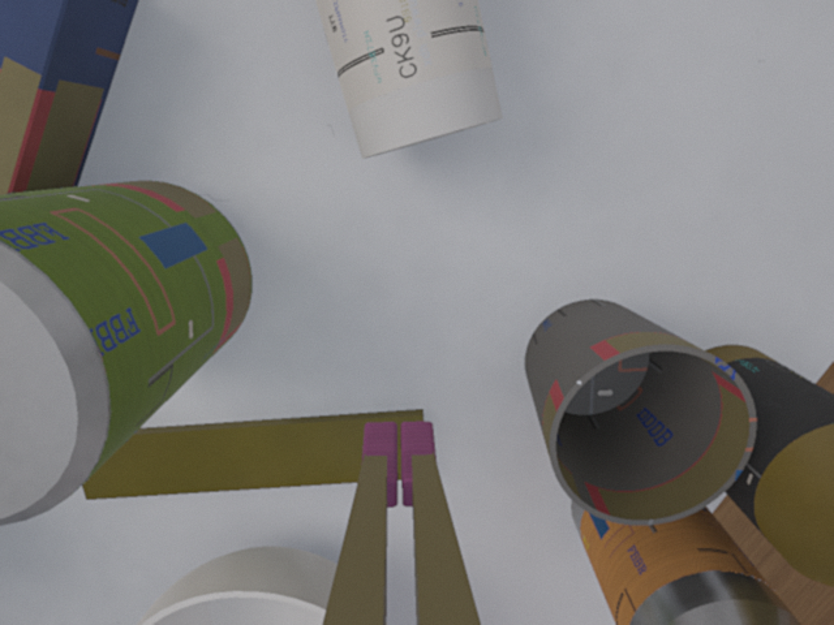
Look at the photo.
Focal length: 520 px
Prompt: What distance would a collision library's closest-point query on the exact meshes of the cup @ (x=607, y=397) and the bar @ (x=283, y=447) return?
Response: 4.6 centimetres

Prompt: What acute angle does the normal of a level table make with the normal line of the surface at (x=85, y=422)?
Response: 45 deg

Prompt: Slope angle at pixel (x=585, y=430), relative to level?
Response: 86 deg

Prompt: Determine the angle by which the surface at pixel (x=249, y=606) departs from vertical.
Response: 90 deg

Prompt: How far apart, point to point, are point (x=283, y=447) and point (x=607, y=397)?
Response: 14.3 centimetres

